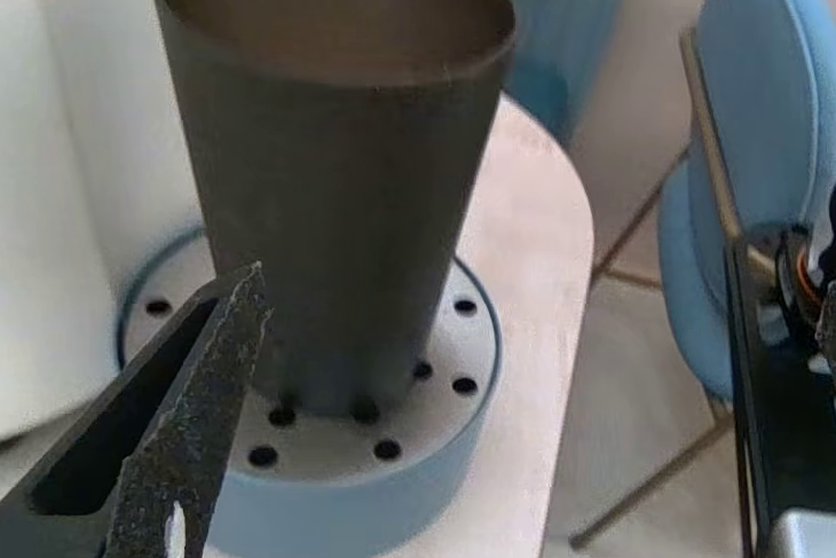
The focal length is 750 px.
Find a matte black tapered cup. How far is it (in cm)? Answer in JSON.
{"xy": [336, 30], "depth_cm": 19.5}
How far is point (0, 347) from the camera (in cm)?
20.5
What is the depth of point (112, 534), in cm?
7.6
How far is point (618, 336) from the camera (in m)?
1.42
